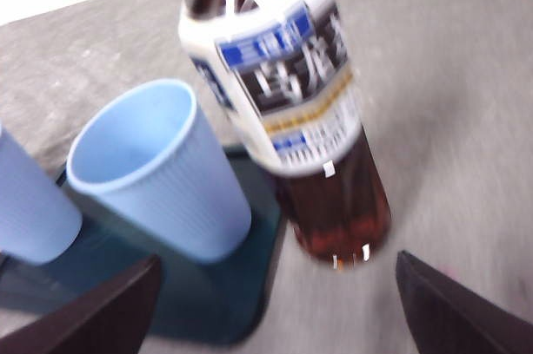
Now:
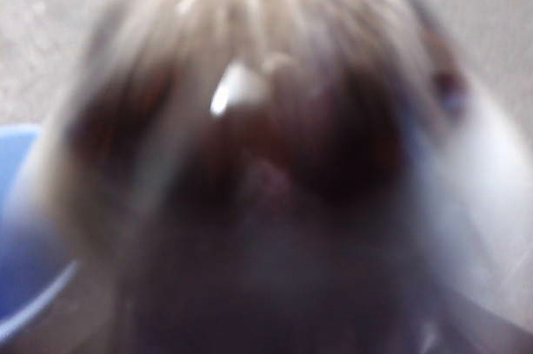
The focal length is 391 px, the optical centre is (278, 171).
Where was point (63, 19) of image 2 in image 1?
[134, 60]
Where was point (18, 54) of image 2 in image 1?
[111, 90]
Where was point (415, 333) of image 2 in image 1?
on the gripper
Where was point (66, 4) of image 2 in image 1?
[134, 50]
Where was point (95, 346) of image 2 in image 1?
on the gripper
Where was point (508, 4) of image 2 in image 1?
out of view
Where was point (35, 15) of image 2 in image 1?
[115, 63]
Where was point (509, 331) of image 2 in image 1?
on the gripper
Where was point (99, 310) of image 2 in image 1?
on the gripper
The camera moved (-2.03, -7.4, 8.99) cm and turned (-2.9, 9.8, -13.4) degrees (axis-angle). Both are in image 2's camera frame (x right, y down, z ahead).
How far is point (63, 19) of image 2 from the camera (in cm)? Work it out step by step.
In image 1: (134, 60)
Lens distortion: small
Without the rotation = (134, 60) rotated by (2.9, -9.8, 13.4) degrees = (85, -13)
Shift in y = -13 − 19 = -32 px
Pixels from centre = -13 − 171 = -184 px
Depth = (focal length × move down − pixels from centre × move ahead) ÷ shift = (391 × (-7.4) − (-184) × 8.99) ÷ (-32) = (-2893.4 − (-1654.16)) ÷ (-32) = -1239.24 ÷ (-32) = 38.7 cm
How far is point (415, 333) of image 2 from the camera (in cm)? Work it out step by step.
In image 1: it moves with the camera, so can't triangulate
Estimated depth ≈ 10.0 cm
